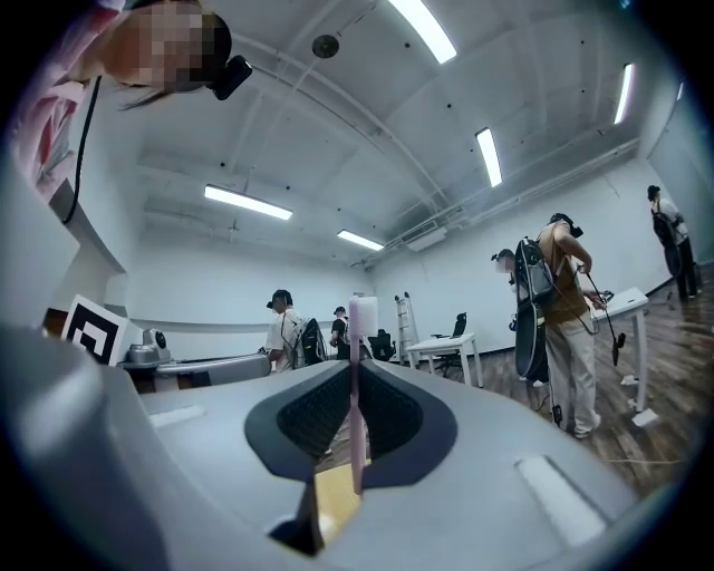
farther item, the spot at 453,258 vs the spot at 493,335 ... the spot at 453,258
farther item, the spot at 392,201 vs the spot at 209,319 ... the spot at 392,201
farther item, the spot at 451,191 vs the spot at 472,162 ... the spot at 451,191
